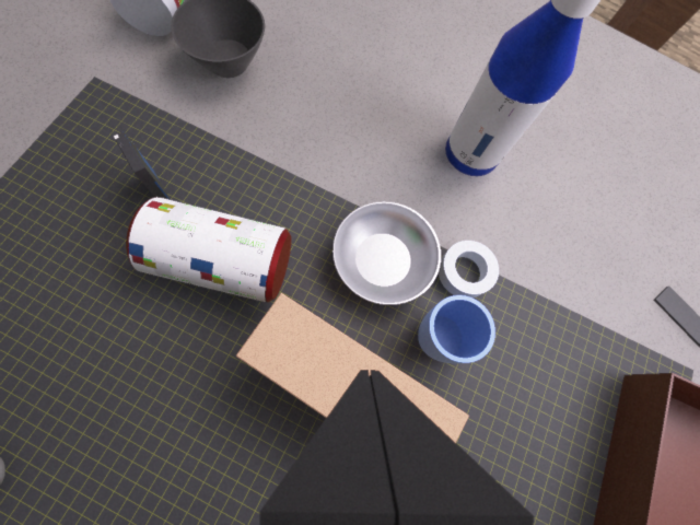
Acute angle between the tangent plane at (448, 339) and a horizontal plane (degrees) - 0°
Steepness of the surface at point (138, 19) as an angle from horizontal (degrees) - 90°
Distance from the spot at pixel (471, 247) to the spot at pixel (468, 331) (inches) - 3 in
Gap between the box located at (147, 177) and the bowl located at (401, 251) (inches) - 7 in
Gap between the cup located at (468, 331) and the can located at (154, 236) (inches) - 5 in
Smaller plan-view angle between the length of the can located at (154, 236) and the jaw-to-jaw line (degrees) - 12°
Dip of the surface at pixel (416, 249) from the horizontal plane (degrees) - 31°
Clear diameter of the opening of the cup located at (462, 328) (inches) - 2 in
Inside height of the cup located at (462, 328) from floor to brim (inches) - 2 in
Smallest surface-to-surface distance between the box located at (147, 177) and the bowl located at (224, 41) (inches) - 4 in
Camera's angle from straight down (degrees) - 18°
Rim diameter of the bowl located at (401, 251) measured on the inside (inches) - 4 in
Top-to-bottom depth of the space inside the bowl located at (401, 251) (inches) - 1 in
